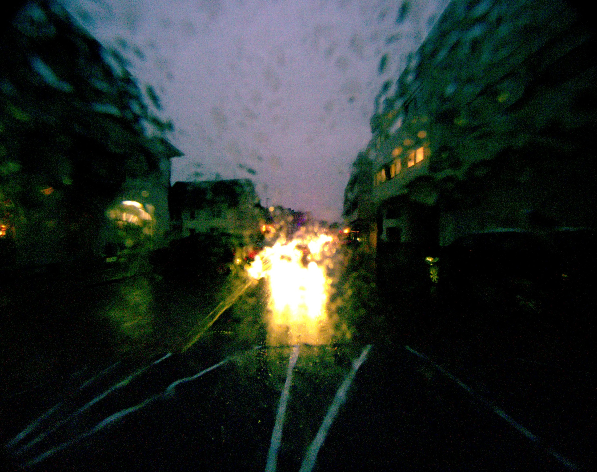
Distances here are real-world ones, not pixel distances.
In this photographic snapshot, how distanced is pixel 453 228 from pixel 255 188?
93.5 feet

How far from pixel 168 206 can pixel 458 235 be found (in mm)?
16886

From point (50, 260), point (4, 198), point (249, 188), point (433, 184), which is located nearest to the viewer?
point (4, 198)

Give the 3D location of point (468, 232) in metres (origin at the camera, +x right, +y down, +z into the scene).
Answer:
(7.39, -0.15, 9.42)

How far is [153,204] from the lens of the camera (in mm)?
12836

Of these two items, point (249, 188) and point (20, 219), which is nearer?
point (20, 219)

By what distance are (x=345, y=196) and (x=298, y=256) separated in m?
37.9

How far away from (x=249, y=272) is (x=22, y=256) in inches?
288

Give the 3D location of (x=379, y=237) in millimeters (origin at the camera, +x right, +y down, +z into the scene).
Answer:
(8153, 119, 21825)

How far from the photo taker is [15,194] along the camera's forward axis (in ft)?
20.8

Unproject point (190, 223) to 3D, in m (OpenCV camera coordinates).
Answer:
(-14.87, -1.65, 29.44)

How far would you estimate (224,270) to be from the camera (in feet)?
27.2

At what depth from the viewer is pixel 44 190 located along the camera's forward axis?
7141 millimetres

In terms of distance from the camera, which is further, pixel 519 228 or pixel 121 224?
pixel 121 224

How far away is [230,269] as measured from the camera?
8.45 meters

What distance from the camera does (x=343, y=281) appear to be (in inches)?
311

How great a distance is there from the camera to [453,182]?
10191 millimetres

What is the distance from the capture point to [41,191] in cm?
702

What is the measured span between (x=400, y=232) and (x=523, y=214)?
8.82 meters

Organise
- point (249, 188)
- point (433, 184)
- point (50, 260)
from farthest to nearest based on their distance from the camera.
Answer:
point (249, 188) → point (433, 184) → point (50, 260)

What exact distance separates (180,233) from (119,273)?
23018 millimetres

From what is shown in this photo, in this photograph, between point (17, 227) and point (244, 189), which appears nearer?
point (17, 227)

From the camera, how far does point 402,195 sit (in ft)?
44.8
